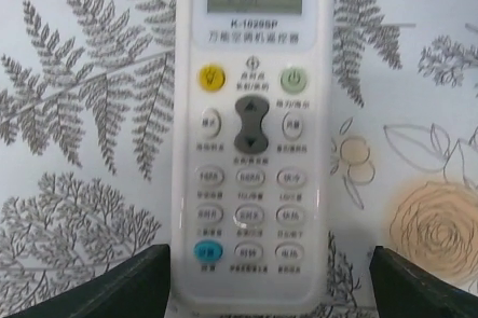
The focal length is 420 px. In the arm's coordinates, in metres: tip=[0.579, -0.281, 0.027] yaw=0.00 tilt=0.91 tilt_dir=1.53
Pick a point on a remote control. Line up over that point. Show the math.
Remote control: at (254, 2)
Spot straight below the gripper: (271, 257)
Error right in the image ≈ -0.006 m
Error up in the image ≈ 0.081 m
Image right, in the arm's axes = (cos(yaw), sin(yaw)) = (cos(0.00), sin(0.00)) = (1.000, 0.000)
Image up, in the arm's axes = (-sin(yaw), cos(yaw)) = (0.000, 1.000)
Move = error right * image right + error up * image up = -0.006 * (1.000, 0.000) + 0.081 * (0.000, 1.000) = (-0.006, 0.081) m
Target = tip + move = (0.579, -0.281) + (-0.006, 0.081) = (0.573, -0.200) m
Length of the move = sqrt((-0.006)^2 + 0.081^2) = 0.081 m
Already lined up (within 0.02 m)? 0.081 >= 0.02, so no
